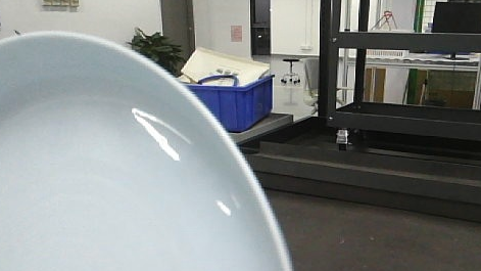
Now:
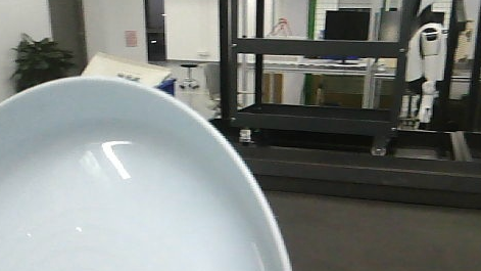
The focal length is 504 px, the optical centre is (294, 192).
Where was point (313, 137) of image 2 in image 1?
[416, 141]
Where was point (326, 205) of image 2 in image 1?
[432, 225]
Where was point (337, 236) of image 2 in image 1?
[446, 268]
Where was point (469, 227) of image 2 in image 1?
out of view
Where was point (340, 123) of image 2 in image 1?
[450, 127]
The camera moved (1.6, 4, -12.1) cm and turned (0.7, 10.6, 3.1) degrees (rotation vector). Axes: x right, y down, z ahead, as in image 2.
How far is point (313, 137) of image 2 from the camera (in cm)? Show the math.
Same point in image 1: (416, 141)
Lens distortion: small
Without the rotation = (416, 141) rotated by (-0.7, -10.6, -3.1) degrees = (318, 145)
Shift in y = 145 - 137 = 8 px, too small to triangulate
Depth by eye ~ 205.1 cm
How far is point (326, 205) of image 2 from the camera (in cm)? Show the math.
Same point in image 1: (432, 225)
Lens distortion: small
Without the rotation = (432, 225) rotated by (-0.7, -10.6, -3.1) degrees = (337, 225)
Shift in y = 225 - 205 = 20 px
Pixels from centre = 225 - 192 = 33 px
Depth = (focal length * move down - pixels from centre * move ahead) / shift = (504 * 4 - 33 * (-12.1)) / 20 = (2016 - (-399.3)) / 20 = 2415.3 / 20 = 120.8 cm
